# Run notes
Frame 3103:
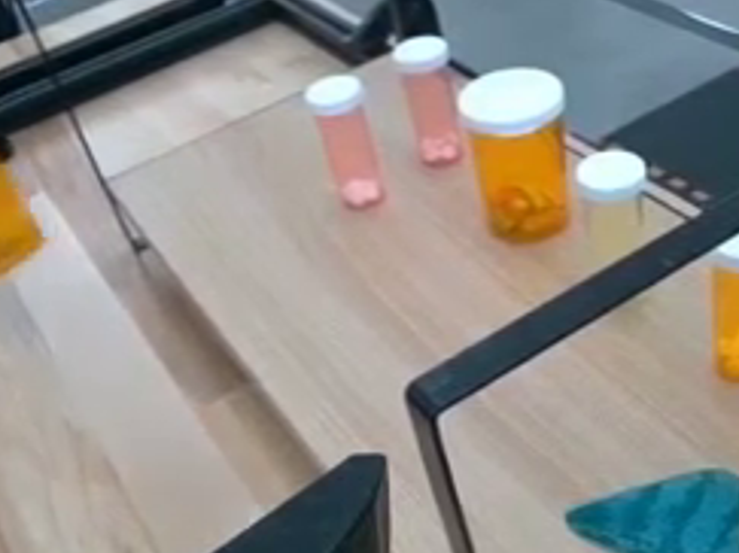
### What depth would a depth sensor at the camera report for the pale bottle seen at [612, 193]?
38.1 centimetres

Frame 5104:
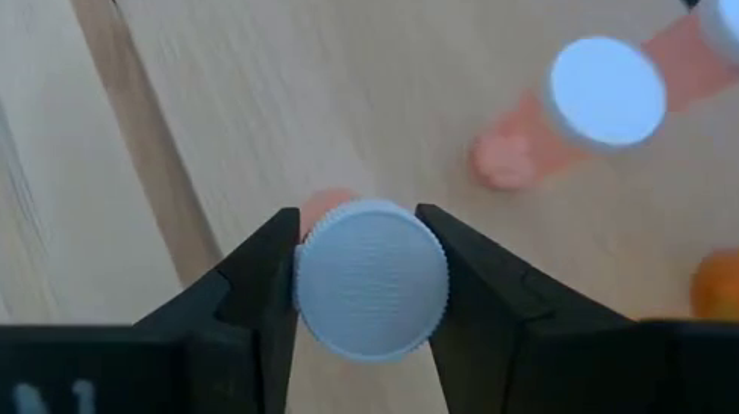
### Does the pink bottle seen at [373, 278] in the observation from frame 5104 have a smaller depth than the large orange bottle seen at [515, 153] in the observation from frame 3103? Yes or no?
Yes

